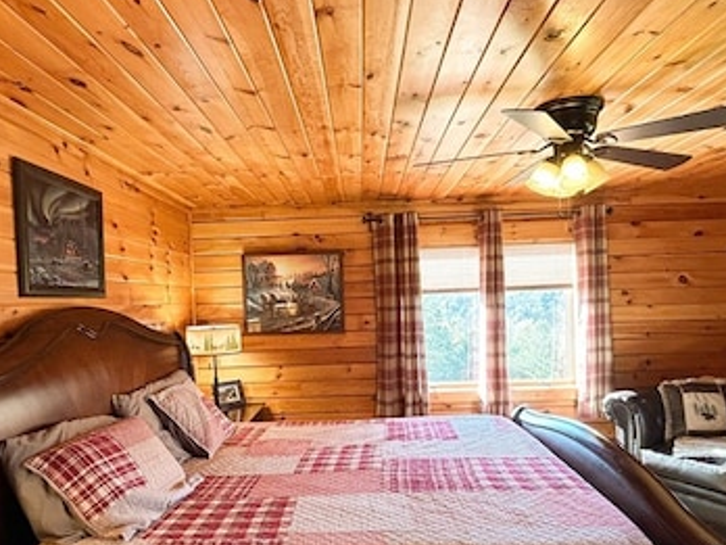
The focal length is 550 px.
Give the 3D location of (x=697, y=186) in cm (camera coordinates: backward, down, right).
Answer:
(-460, -66, 271)

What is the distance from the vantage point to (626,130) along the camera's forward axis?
7.26 ft

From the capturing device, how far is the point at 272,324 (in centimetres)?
458

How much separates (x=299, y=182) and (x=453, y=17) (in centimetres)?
228

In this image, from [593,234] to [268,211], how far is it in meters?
2.69

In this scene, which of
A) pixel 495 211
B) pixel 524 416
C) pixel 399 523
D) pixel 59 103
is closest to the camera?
pixel 399 523

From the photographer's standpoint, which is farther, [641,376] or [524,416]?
[641,376]

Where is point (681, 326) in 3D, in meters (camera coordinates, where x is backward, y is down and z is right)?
(-4.62, 0.48, 2.65)

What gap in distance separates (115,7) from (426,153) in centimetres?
203

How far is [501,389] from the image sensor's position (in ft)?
14.5

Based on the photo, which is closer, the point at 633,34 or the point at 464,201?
the point at 633,34

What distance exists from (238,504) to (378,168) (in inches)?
90.7

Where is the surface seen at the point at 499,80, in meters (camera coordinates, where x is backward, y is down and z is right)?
(-2.24, -0.74, 0.53)

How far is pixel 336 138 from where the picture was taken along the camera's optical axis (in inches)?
116

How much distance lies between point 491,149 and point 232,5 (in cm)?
198

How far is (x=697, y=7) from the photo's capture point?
5.74ft

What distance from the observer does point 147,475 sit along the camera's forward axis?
1923mm

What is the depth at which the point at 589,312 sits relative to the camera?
4477 mm

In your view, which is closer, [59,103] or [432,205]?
[59,103]

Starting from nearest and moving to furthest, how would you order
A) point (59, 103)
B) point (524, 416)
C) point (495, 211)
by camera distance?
1. point (59, 103)
2. point (524, 416)
3. point (495, 211)

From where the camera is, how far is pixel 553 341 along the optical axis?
4.72 meters

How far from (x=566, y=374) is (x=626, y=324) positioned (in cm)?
64

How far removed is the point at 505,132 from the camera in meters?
2.92
